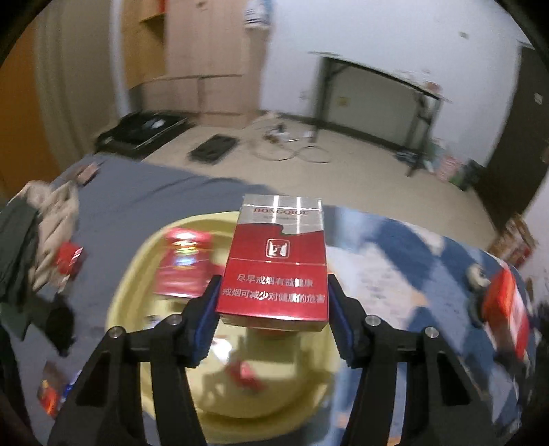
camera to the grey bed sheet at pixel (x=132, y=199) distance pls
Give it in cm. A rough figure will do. 32 cm
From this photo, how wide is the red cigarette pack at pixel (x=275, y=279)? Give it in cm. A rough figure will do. 5 cm
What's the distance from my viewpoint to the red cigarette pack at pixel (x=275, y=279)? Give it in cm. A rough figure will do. 10 cm
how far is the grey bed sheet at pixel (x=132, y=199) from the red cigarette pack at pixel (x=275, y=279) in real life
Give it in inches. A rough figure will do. 14 in
